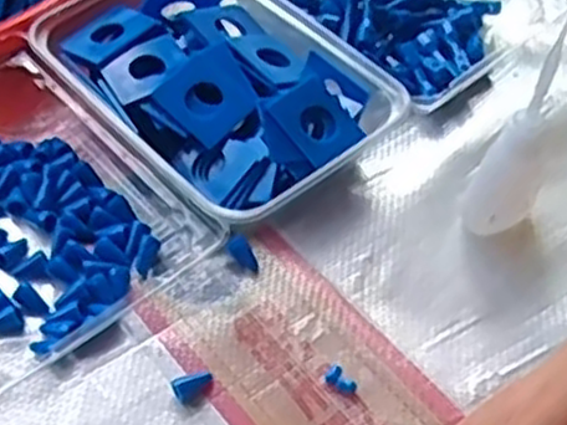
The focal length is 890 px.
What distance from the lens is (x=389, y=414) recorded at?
13.56 inches

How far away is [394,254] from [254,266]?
6.3 cm

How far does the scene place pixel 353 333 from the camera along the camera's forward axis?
14.45 inches

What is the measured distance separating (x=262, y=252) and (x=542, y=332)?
0.125 m

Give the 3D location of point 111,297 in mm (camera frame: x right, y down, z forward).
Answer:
(-74, 37, 379)

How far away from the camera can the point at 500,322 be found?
14.77 inches

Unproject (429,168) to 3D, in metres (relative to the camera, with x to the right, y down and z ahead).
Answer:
(0.070, -0.021, 0.429)

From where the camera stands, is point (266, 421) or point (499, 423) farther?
point (266, 421)

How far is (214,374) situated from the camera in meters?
0.357

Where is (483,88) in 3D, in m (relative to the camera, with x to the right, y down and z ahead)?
(0.104, -0.065, 0.470)

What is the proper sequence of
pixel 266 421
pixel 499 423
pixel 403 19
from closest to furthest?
pixel 499 423, pixel 266 421, pixel 403 19

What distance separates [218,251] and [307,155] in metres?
0.058

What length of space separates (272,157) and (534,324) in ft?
0.437

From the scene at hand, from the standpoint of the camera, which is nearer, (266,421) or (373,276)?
(266,421)

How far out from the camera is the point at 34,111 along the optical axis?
0.454 metres

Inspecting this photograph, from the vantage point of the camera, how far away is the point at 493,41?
1.599 feet

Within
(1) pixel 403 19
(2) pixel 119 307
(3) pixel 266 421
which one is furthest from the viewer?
(1) pixel 403 19

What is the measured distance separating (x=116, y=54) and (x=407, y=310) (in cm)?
19.0

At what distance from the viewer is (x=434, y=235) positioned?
0.402m

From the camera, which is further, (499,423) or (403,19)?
(403,19)

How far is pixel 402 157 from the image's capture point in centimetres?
43.6

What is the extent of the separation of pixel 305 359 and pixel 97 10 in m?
0.214

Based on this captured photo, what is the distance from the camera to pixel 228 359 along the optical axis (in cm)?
36.0
